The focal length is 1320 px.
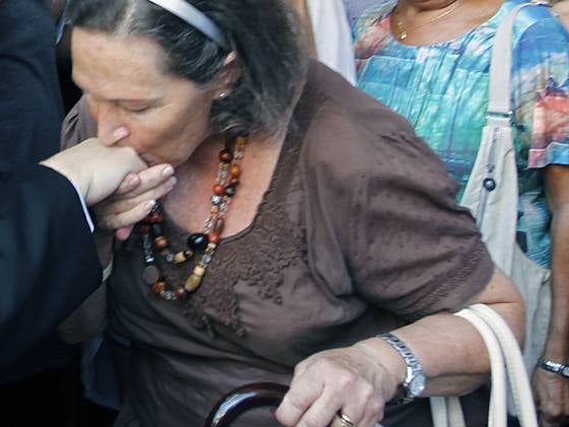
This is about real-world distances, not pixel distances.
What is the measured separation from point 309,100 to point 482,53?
1.05m

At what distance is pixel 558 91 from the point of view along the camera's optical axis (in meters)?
3.11

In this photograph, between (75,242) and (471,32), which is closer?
(75,242)

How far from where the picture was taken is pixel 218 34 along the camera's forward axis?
215 centimetres

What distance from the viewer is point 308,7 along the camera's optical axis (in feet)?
10.8

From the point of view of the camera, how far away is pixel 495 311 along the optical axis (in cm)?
222

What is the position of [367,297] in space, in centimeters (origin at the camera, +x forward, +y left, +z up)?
(222, -14, -14)

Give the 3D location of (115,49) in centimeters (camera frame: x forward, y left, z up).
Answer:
(211, 27, 26)

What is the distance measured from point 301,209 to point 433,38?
4.21ft

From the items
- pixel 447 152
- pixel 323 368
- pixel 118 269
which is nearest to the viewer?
pixel 323 368

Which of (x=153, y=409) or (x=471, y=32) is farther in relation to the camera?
(x=471, y=32)

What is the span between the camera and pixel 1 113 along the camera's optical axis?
8.71 feet

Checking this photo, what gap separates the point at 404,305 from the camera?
7.26ft

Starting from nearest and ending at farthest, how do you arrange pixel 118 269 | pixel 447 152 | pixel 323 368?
pixel 323 368 → pixel 118 269 → pixel 447 152

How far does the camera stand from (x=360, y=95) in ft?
7.56

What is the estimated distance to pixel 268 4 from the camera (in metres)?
2.26

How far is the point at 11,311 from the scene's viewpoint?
1.93 m

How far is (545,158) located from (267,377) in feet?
3.78

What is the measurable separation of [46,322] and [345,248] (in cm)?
50

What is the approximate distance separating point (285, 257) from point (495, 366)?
0.38 m

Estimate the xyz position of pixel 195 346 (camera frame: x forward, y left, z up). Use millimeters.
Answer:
(2266, 151, -225)

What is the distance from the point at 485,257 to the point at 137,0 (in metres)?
0.74
